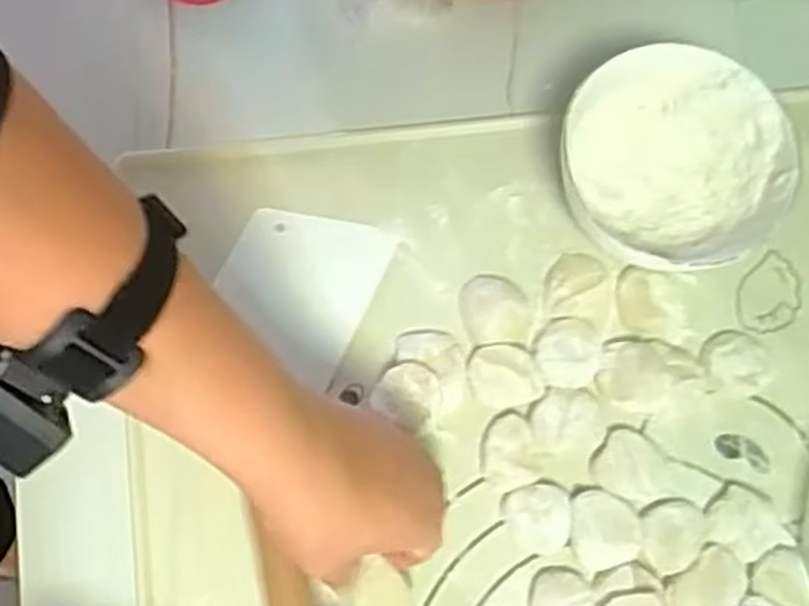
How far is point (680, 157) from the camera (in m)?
0.502
